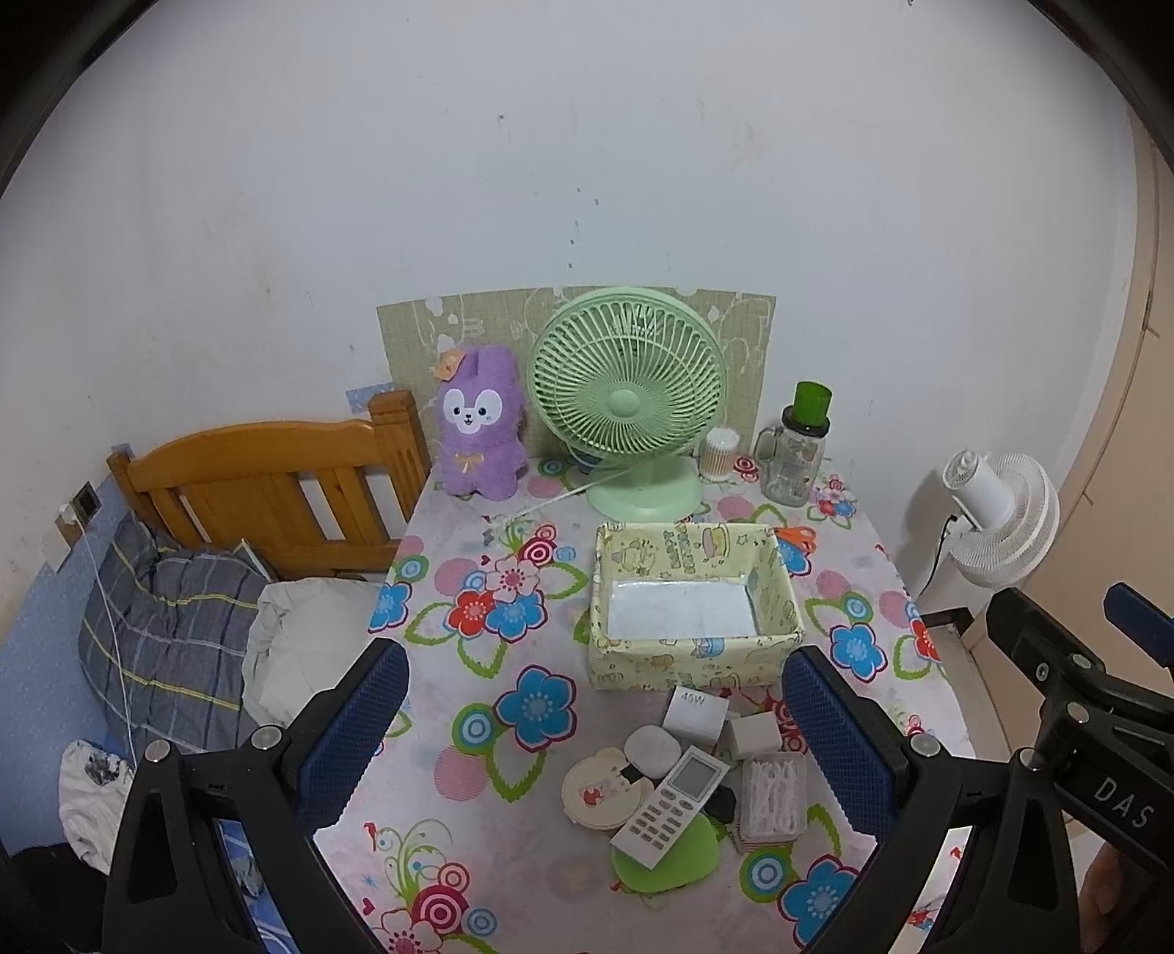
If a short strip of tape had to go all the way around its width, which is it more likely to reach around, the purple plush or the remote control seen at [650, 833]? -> the remote control
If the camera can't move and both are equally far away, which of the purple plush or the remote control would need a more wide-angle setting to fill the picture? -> the purple plush
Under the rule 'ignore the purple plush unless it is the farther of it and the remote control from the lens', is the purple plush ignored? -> no
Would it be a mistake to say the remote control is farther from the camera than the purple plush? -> yes
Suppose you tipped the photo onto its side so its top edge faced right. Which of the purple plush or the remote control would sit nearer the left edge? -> the remote control
